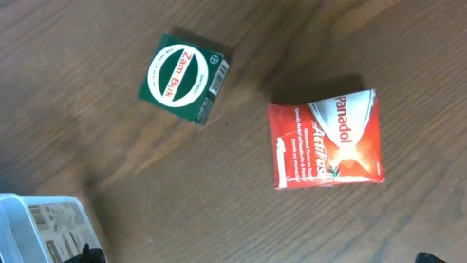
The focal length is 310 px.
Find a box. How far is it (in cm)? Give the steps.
Location: (188, 69)
Edge pixels: (150, 63), (218, 93)
Span in the image = sqrt((218 - 150)^2 + (93 - 63)^2) = 74 px
Real span: about 6.5 cm
Depth = focal length * real span / span in the image = 310 * 6.5 / 74 = 27.2 cm
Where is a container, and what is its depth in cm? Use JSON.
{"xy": [38, 229], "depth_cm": 24.2}
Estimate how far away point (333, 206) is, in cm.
26.1
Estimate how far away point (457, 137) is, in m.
0.248
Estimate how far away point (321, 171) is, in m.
0.232
